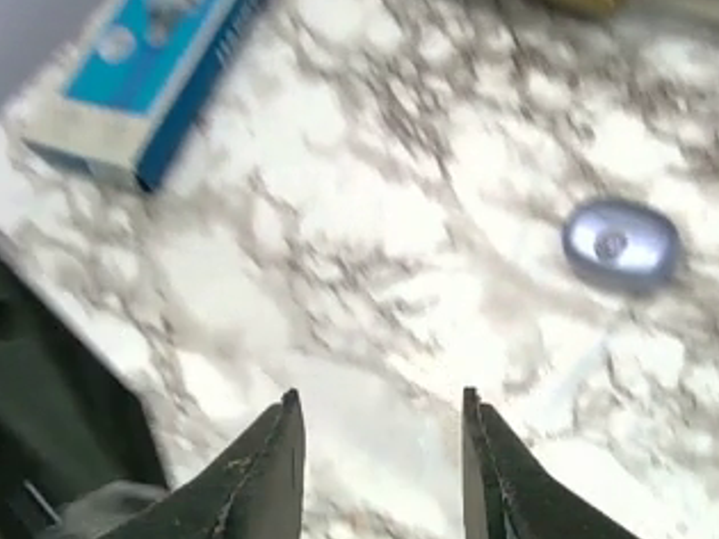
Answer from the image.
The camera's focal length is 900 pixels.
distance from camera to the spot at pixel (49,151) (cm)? 66.4cm.
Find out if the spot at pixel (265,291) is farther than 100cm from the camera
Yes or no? No.
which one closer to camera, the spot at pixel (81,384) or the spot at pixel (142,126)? The spot at pixel (81,384).
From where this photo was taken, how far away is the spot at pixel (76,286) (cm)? 63.0cm.
